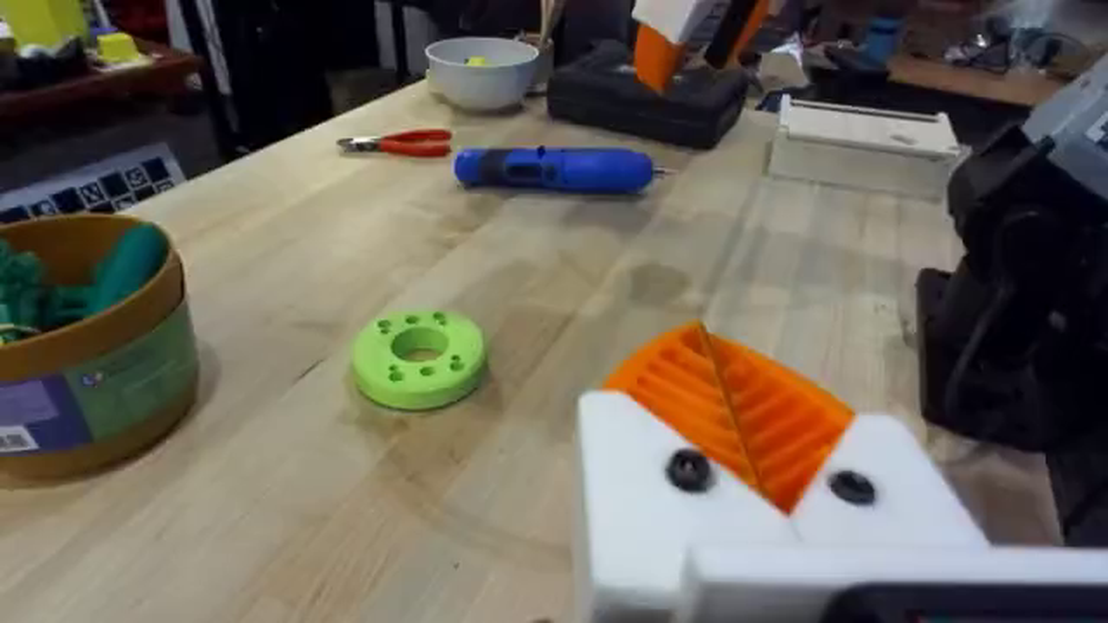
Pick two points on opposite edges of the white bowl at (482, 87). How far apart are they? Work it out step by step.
Physical size ≈ 13.7 cm
Edge pixels: (430, 74), (534, 74)
Apparent size = 534 − 430 = 104 px
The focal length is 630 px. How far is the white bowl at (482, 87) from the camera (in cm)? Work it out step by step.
Depth = focal length × physical size / apparent size = 630 × 13.7 / 104 = 83.0 cm
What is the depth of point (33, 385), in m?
0.301
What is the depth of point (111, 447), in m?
0.345
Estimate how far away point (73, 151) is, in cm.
145.1
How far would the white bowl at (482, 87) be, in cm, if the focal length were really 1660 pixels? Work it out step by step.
Depth = focal length × physical size / apparent size = 1660 × 13.7 / 104 = 218.7 cm
